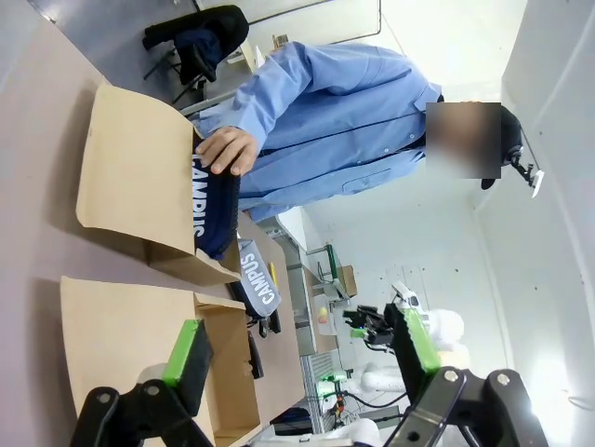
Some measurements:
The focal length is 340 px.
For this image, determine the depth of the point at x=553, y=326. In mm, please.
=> 2389 millimetres
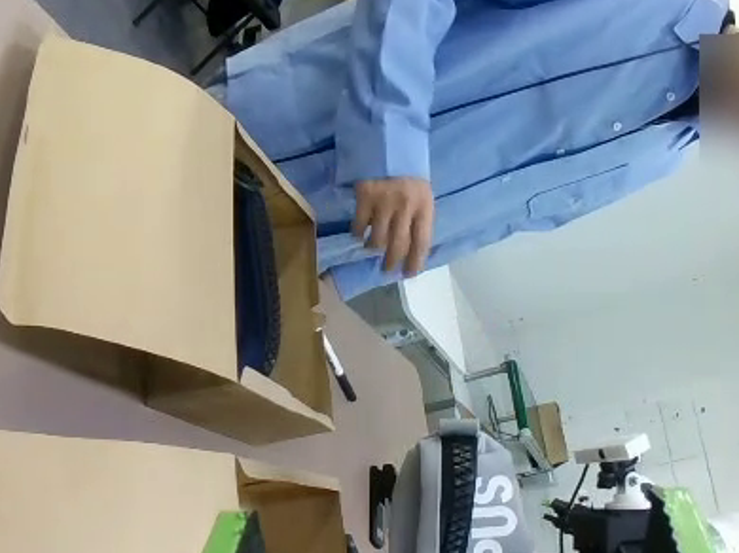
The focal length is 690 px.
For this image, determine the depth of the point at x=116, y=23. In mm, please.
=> 1961 millimetres
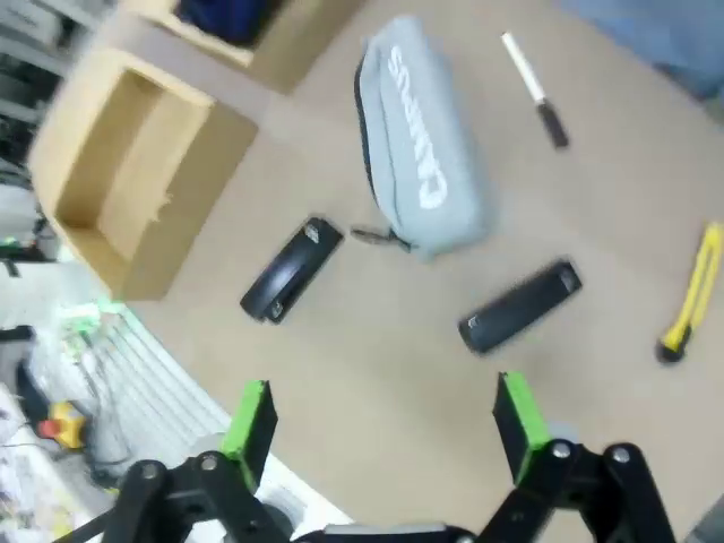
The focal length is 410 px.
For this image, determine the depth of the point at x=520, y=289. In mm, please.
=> 326 millimetres
